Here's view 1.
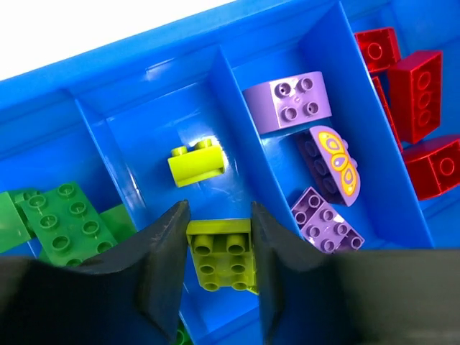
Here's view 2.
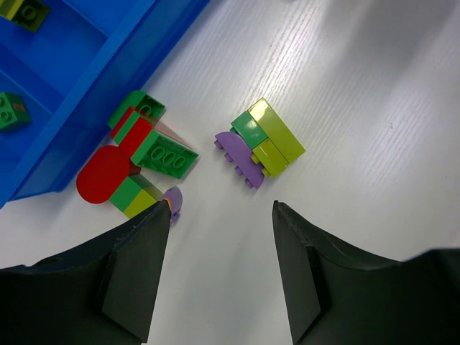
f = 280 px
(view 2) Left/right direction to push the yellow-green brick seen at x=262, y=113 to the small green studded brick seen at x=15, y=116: left.
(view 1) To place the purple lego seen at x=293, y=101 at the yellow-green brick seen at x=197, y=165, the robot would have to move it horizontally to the left in the image.
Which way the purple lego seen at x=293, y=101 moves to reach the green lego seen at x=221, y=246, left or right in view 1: left.
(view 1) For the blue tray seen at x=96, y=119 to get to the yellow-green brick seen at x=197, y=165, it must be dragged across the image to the right.
